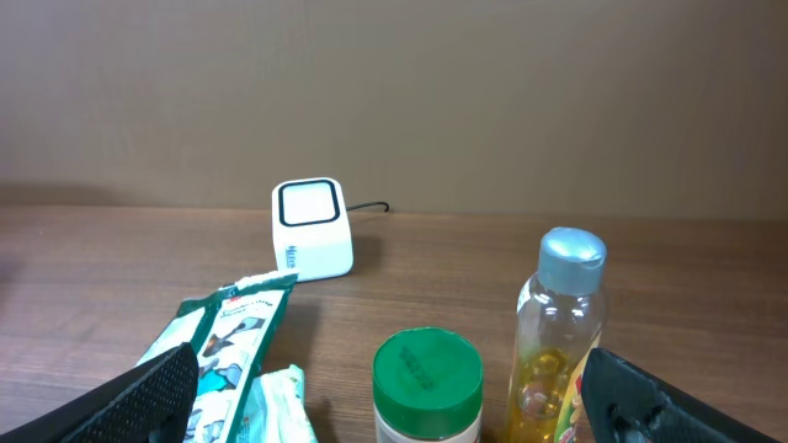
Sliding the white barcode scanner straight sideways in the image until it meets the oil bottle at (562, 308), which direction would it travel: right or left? Right.
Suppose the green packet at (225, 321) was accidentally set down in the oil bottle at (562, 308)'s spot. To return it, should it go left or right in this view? Left.
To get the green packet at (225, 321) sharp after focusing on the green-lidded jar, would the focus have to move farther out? Yes.
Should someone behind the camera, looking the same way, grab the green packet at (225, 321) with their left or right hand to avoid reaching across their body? Left.
